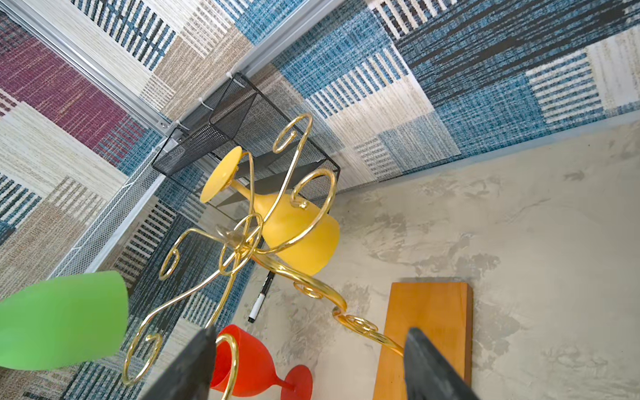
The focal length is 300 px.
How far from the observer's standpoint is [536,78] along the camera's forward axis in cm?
46.1

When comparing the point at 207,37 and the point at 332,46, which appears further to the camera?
the point at 207,37

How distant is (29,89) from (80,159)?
174 millimetres

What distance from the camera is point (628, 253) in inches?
14.06

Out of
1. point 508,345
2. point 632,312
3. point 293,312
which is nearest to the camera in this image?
point 632,312

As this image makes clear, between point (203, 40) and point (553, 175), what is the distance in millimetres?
640

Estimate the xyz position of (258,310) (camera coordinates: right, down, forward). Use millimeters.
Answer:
(-150, 248, 752)

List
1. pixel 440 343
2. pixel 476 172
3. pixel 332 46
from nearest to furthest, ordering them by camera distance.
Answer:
pixel 440 343 < pixel 332 46 < pixel 476 172

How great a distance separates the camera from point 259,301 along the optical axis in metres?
0.758

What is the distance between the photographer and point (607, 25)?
1.264ft

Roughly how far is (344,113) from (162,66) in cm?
42.8

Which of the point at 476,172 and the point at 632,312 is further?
the point at 476,172

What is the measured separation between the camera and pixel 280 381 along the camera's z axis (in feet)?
1.760

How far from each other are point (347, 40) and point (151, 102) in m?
0.569

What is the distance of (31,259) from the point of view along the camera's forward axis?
2.016ft

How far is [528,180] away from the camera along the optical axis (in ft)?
1.573

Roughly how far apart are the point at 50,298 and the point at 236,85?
0.417 m

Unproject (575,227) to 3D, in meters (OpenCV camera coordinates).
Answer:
(0.325, 0.032, 0.404)

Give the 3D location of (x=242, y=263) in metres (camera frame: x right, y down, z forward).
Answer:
(-0.064, 0.048, 0.253)

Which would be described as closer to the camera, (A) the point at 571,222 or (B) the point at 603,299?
(B) the point at 603,299

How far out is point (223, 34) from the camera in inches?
21.64

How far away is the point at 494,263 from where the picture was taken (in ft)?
1.468

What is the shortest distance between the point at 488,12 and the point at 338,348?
0.540 metres
